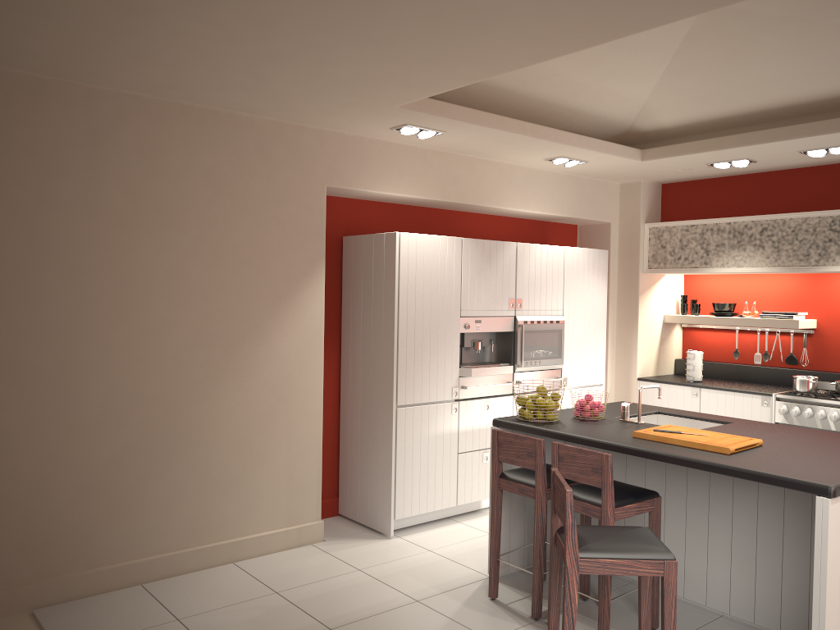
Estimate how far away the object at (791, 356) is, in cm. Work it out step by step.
Opposite edges: (791, 331), (796, 365)
Real size: about 32.5 cm
Apparent size = sqrt((796 - 791)^2 + (365 - 331)^2) = 34 px
Focal length: about 730 px
Distance from the camera = focal length * real size / apparent size = 730 * 32.5 / 34 = 697.8 cm
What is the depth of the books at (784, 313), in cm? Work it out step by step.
Opposite edges: (761, 314), (807, 315)
Real size: about 43.5 cm
Apparent size = sqrt((807 - 761)^2 + (315 - 314)^2) = 46 px
Distance from the camera = focal length * real size / apparent size = 730 * 43.5 / 46 = 690.3 cm
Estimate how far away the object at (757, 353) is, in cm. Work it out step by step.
Opposite edges: (759, 328), (759, 365)
Real size: about 36.8 cm
Apparent size = 365 - 328 = 37 px
Distance from the camera = focal length * real size / apparent size = 730 * 36.8 / 37 = 726.1 cm
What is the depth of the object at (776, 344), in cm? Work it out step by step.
Opposite edges: (777, 330), (782, 362)
Real size: about 31.0 cm
Apparent size = sqrt((782 - 777)^2 + (362 - 330)^2) = 32 px
Distance from the camera = focal length * real size / apparent size = 730 * 31.0 / 32 = 707.2 cm
